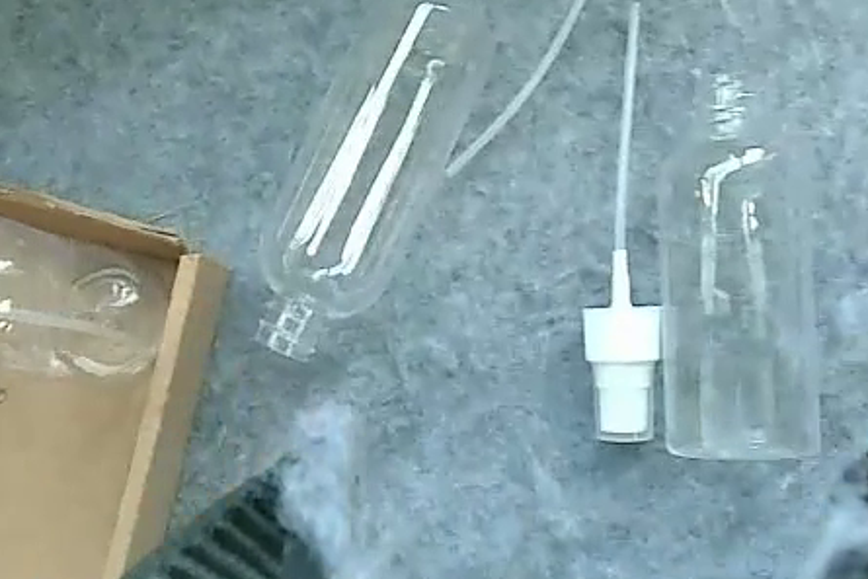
[request] Drag the cardboard box at 20,492 horizontally toward the nearest side edge of the frame. Which of its sides is at the back, right or left?
[A] right [B] left
[reply] A
[request] Which side of the image is free of the cardboard box at 20,492, left or right?
[A] left [B] right
[reply] B
